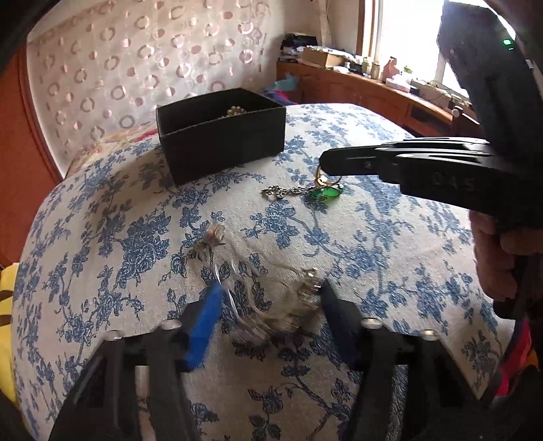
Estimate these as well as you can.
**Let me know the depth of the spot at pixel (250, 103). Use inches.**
Roughly 10.0 in from the viewpoint.

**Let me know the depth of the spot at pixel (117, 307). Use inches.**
Roughly 4.3 in from the viewpoint.

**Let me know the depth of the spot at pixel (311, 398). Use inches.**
Roughly 3.2 in from the viewpoint.

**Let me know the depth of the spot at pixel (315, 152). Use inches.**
Roughly 9.4 in from the viewpoint.

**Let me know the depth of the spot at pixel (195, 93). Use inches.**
Roughly 66.0 in from the viewpoint.

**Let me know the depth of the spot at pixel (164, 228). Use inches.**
Roughly 6.3 in from the viewpoint.

